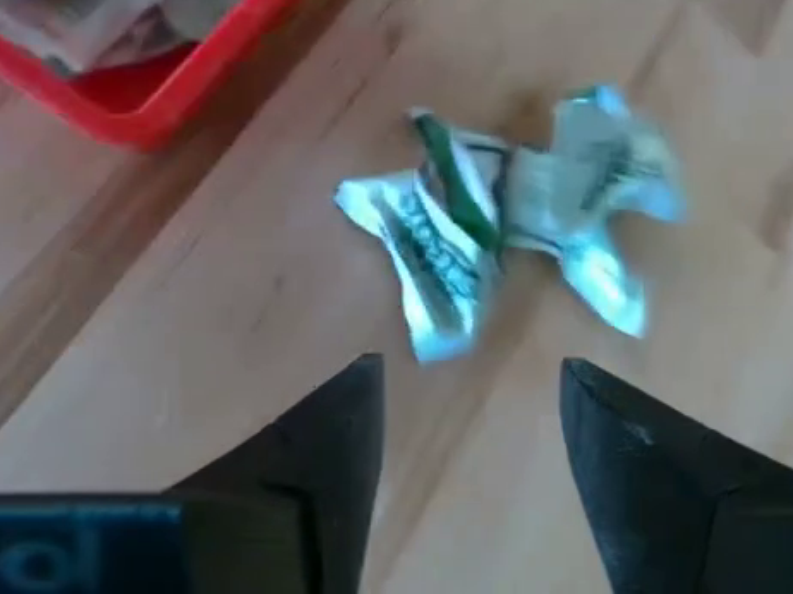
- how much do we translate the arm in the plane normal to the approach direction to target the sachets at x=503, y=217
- Right: 1.1 cm, up: 2.0 cm.
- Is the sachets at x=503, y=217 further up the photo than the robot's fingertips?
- Yes.
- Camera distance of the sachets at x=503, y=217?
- 16.2 cm.
